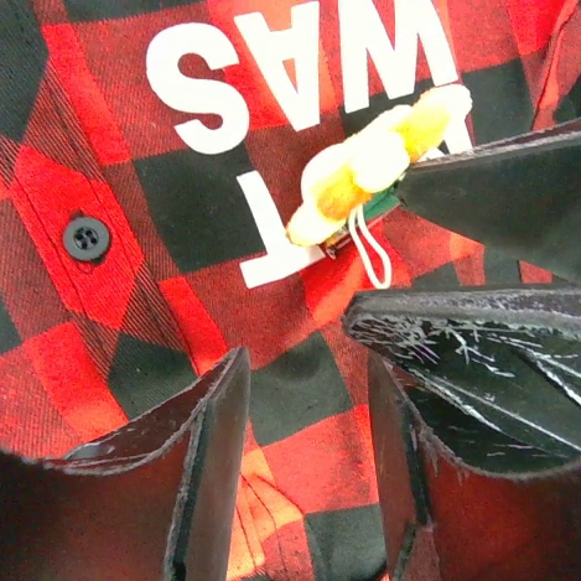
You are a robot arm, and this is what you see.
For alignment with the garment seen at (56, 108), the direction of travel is left.
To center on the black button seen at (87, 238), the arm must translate left.
